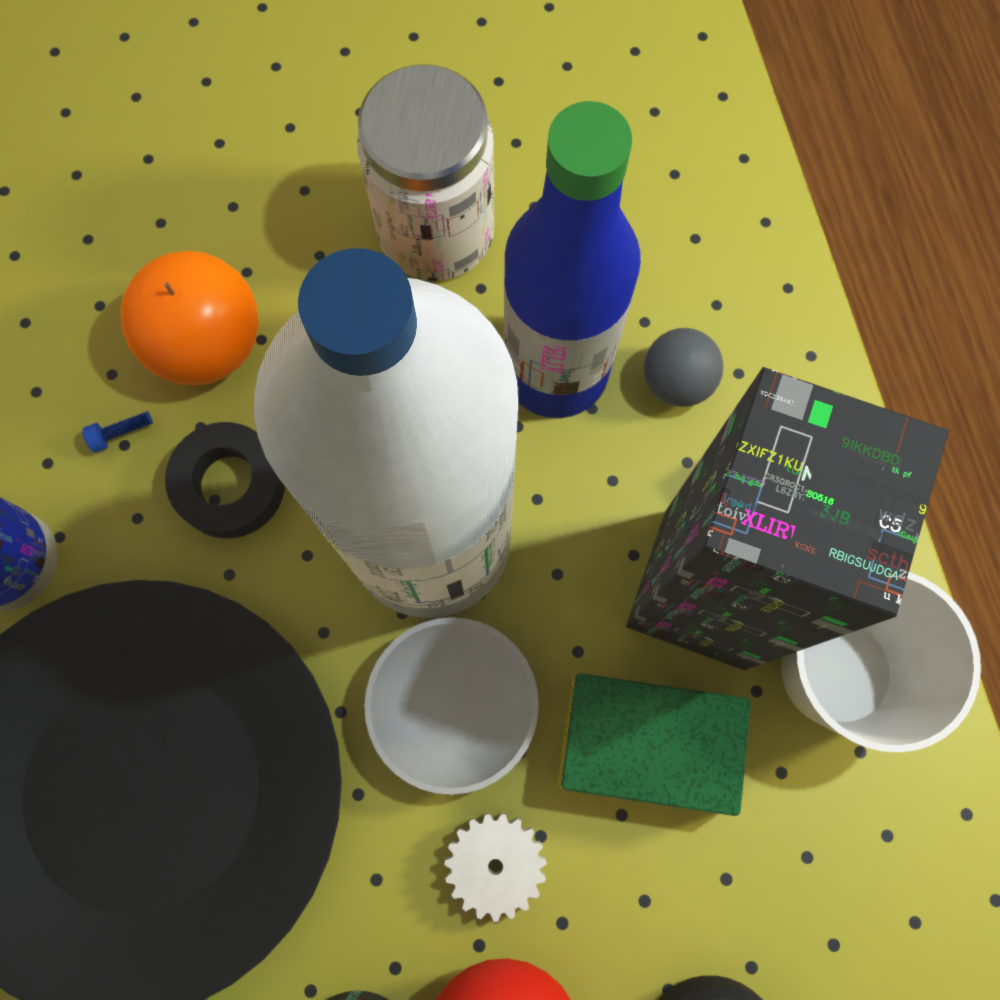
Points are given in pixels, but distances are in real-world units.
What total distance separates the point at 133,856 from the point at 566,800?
22.1 centimetres

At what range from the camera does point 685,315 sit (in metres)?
0.61

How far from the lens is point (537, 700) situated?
0.54m

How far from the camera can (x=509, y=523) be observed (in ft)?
1.62

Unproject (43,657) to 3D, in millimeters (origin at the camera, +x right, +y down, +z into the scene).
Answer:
(-236, 81, 553)

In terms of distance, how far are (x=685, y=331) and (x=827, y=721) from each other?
21.5cm

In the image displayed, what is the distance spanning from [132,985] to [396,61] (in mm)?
531

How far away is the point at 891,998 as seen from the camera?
529 millimetres

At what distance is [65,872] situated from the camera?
53.8 cm

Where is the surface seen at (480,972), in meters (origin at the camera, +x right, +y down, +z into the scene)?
(-0.009, 0.216, 0.489)

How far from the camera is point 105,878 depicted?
21.17 inches

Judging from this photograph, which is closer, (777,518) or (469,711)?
(777,518)

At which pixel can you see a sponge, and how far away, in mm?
[655, 744], 519 mm

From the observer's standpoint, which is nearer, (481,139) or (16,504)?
(481,139)

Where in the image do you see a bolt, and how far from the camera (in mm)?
(122, 427), 586 mm

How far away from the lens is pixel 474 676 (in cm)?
56.1

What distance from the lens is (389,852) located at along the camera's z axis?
54.4cm

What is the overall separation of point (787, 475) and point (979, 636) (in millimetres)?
1014

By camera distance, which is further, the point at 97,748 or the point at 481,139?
the point at 97,748
